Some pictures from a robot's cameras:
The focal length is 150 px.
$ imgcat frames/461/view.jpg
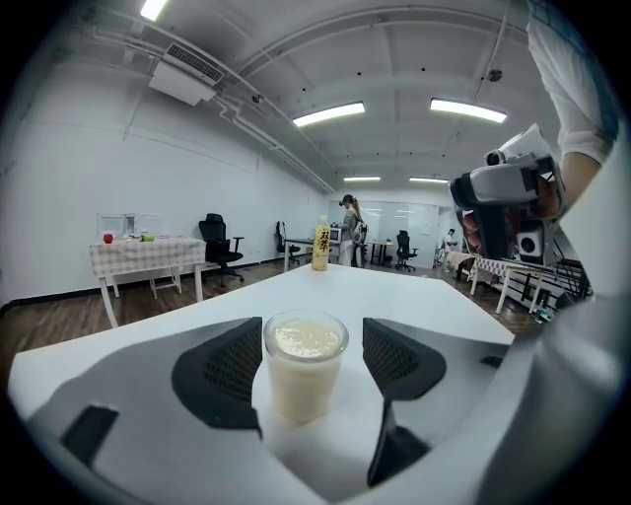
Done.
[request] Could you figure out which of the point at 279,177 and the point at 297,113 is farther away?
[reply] the point at 279,177
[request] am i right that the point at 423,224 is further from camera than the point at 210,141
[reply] yes
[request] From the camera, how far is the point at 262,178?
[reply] 10.6 feet
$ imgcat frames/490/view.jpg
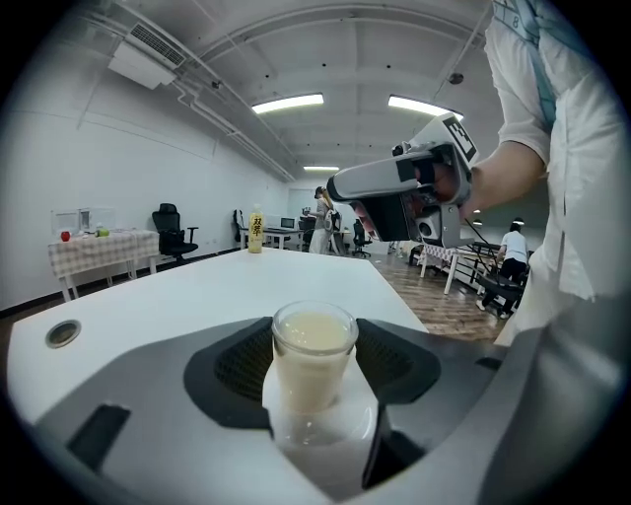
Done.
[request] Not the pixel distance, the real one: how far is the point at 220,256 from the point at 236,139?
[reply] 12.2 feet
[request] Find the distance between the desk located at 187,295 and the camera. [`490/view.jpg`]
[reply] 0.8 feet
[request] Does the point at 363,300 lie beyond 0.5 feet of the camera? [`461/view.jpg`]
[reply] yes
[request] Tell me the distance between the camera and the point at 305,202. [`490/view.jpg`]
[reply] 19.0 feet
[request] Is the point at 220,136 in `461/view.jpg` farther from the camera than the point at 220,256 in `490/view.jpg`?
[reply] yes
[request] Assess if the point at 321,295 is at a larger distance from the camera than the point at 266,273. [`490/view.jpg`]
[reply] no
